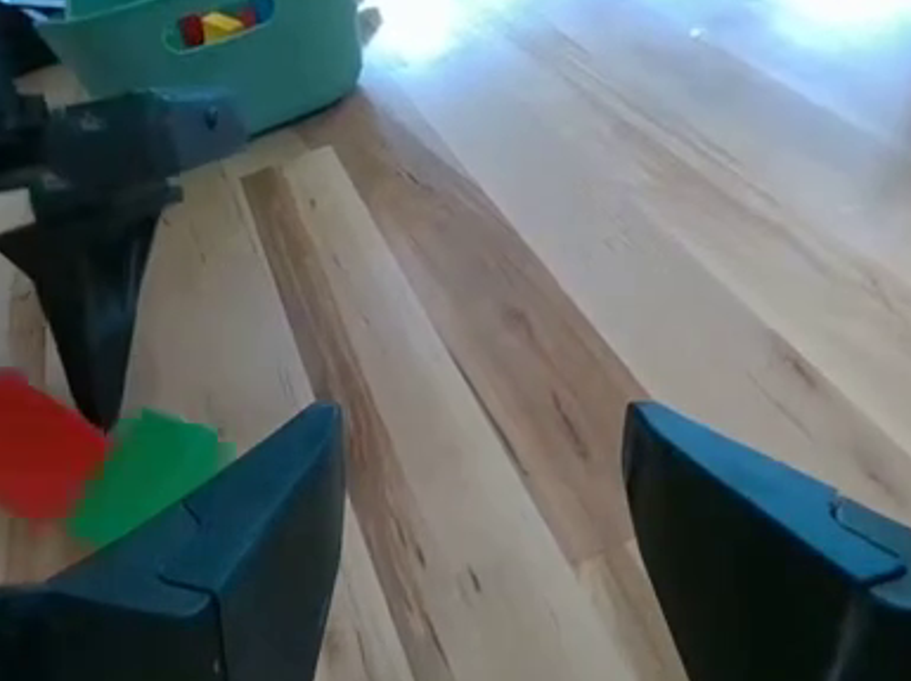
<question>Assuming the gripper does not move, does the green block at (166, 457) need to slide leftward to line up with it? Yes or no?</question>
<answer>no</answer>
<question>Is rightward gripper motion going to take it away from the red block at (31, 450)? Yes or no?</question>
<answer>yes</answer>
